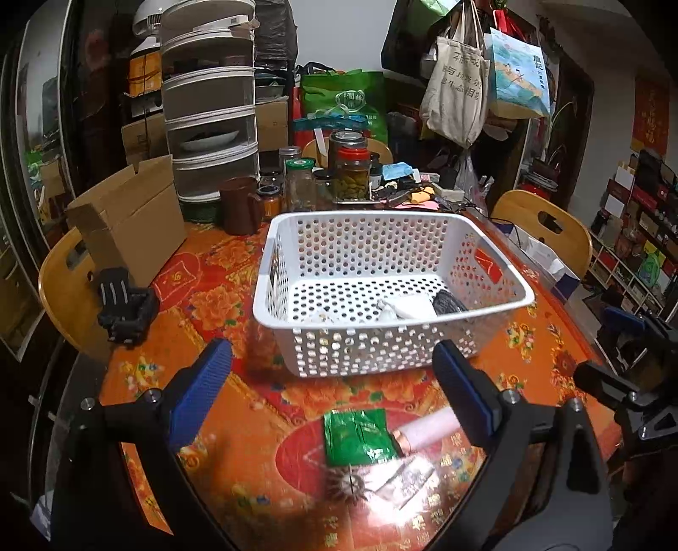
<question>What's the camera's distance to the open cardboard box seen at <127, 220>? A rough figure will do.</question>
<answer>around 34 centimeters</answer>
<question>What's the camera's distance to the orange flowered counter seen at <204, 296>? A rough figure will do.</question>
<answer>around 40 centimeters</answer>
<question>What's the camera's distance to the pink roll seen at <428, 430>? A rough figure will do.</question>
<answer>around 22 centimeters</answer>
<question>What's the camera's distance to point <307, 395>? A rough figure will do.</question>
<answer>around 28 centimeters</answer>
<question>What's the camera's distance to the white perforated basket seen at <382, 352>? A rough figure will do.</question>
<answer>around 25 centimeters</answer>
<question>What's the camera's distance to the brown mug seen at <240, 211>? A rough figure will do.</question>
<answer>around 53 centimeters</answer>
